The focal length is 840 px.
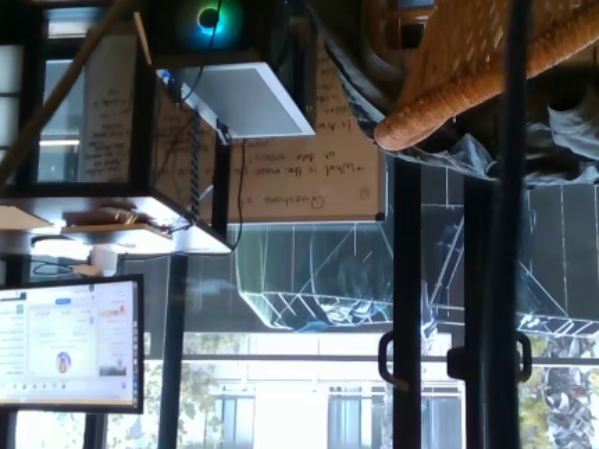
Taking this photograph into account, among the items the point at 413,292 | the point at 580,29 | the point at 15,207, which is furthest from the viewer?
the point at 413,292

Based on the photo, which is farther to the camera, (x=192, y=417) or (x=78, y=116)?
(x=192, y=417)

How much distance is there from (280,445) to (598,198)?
143.2cm

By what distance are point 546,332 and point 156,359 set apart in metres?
1.372

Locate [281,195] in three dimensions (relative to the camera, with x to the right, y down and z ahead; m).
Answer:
(-0.053, -0.086, 2.498)

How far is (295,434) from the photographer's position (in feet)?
9.174

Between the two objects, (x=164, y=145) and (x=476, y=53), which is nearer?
(x=476, y=53)

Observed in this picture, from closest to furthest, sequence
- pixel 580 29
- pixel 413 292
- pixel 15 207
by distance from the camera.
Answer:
pixel 580 29
pixel 15 207
pixel 413 292

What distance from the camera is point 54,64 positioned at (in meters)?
2.634

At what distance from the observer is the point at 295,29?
2.053 m

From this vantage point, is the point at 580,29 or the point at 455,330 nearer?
the point at 580,29

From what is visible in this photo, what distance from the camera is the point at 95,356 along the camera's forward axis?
82.42 inches

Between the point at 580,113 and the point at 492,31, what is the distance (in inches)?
28.00

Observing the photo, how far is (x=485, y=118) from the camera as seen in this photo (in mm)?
1923

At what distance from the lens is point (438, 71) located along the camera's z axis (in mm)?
1228

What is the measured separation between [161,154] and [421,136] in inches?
35.01

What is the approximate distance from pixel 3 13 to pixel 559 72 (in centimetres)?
169.3

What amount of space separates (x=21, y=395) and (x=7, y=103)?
35.47 inches

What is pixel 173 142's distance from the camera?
2.072 meters

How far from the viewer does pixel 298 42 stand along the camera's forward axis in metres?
2.090

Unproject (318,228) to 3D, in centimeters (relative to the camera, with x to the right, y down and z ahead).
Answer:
(6.1, 1.3, 264.1)

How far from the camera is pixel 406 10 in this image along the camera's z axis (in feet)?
7.026

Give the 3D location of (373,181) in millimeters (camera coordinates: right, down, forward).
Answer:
(215, -126, 2468)
